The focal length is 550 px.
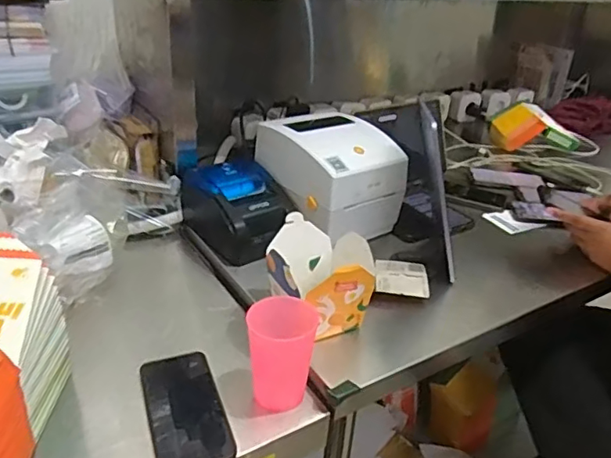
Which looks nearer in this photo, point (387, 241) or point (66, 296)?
point (66, 296)

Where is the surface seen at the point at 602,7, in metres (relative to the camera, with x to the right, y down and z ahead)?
(0.904, -0.674, 1.628)

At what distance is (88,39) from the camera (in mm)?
1091

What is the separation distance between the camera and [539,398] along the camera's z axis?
3.008 ft

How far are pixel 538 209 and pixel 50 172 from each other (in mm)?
854

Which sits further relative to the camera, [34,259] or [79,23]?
[79,23]

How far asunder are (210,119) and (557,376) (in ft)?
3.252

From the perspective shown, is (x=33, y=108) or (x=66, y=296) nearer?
(x=66, y=296)

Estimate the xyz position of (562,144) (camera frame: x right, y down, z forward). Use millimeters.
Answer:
(659, -218, 1380)

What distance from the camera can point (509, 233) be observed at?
100.5 centimetres

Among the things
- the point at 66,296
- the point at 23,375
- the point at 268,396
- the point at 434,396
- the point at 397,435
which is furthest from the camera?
the point at 434,396

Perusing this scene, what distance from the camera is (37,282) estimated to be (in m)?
0.557

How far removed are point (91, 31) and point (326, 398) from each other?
856 mm

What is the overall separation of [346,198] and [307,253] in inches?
5.36

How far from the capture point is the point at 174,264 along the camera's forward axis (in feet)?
3.349

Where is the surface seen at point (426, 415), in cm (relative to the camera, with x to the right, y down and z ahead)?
(29.3, 45.0, 131.2)

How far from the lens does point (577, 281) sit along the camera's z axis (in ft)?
3.035

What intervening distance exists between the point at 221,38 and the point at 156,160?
0.661 m

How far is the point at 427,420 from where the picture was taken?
51.62 inches

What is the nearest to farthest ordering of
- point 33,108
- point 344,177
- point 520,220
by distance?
point 344,177
point 33,108
point 520,220

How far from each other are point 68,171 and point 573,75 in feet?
5.236

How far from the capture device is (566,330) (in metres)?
0.915

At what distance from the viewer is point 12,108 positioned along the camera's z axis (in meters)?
0.916
